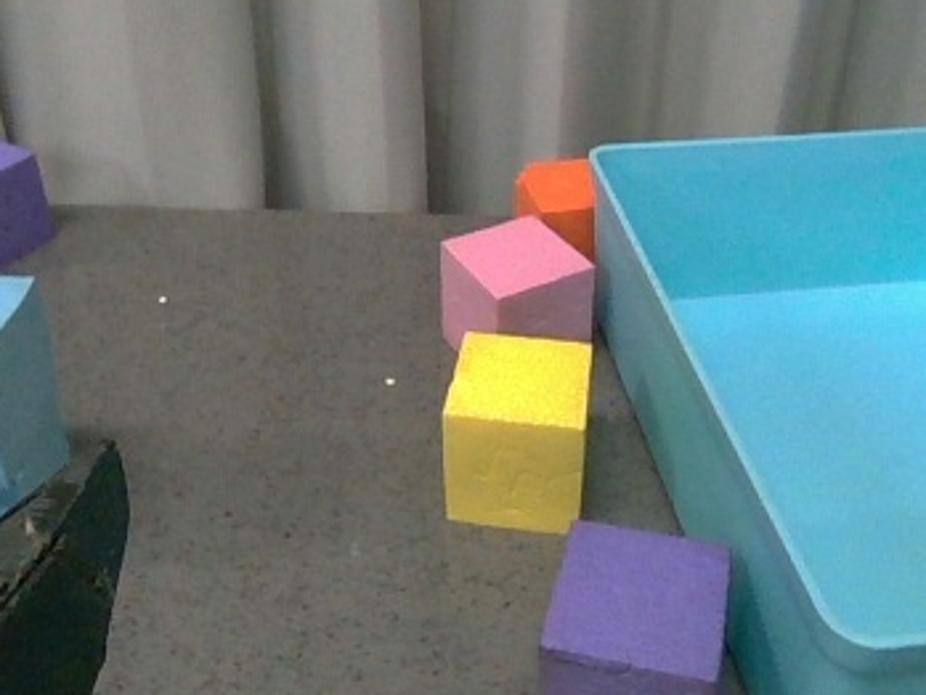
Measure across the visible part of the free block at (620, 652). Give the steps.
Real span ≈ 5.7 cm
Edge pixels: (543, 640), (721, 669)
Span in the image = √((721 − 543)² + (669 − 640)²) = 180 px
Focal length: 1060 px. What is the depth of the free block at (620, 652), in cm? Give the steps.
Distance from the camera = focal length × real span / span in the image = 1060 × 5.7 / 180 = 33.6 cm
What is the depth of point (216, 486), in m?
0.495
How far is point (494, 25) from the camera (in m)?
0.694
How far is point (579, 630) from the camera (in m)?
0.347
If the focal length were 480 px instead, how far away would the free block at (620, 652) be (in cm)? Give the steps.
Distance from the camera = focal length × real span / span in the image = 480 × 5.7 / 180 = 15.2 cm
